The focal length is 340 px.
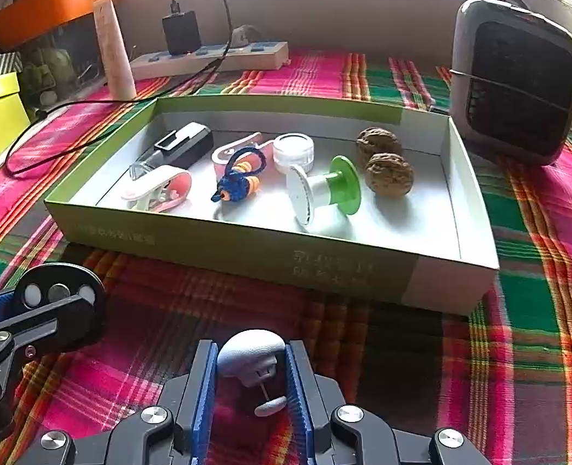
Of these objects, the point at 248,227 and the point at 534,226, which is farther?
the point at 534,226

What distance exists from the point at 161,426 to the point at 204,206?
0.150 m

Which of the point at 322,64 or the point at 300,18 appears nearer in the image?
the point at 322,64

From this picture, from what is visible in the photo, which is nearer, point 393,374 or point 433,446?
point 433,446

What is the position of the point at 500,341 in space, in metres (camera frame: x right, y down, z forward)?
(0.104, 0.048, 0.130)

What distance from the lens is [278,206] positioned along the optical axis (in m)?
0.199

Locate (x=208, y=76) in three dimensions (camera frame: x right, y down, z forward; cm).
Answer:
(-9.4, -20.2, 39.0)

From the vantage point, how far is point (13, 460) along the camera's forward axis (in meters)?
0.086

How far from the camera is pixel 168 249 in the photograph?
16.1 cm

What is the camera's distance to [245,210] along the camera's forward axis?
0.197 m

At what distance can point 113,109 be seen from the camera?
0.362m

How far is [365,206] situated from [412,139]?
8.4 cm

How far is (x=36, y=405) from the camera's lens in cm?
11.0

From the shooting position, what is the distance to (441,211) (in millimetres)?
194

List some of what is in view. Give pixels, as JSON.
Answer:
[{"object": "orange tub", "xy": [48, 7]}]

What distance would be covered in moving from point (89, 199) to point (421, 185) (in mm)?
226

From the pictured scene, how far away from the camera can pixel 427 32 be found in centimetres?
46.0

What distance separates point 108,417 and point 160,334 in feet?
0.151
